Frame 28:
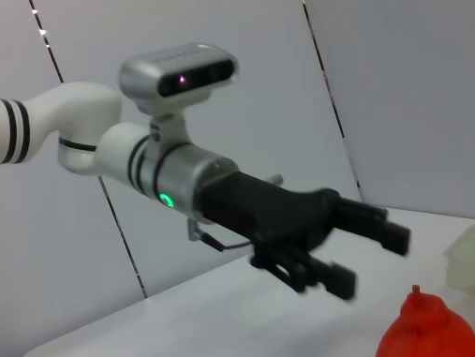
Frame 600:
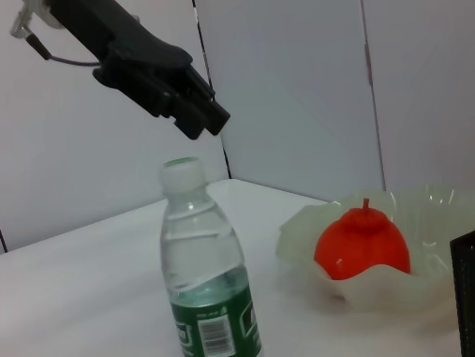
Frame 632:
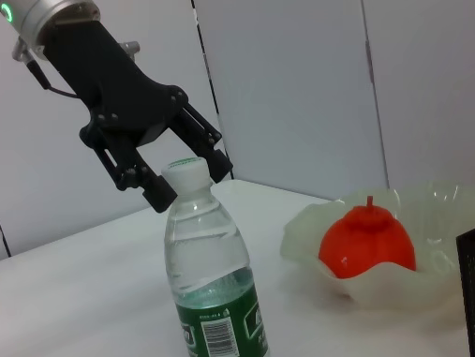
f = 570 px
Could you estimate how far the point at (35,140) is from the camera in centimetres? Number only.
89.0
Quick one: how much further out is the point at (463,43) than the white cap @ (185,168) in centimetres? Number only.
16.3
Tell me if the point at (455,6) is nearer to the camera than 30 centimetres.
nope
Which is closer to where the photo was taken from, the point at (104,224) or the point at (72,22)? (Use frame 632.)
point at (72,22)
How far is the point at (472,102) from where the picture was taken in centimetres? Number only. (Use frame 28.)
67.4
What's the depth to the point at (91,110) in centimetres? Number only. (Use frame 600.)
92.5
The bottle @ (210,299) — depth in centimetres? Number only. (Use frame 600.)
38.1
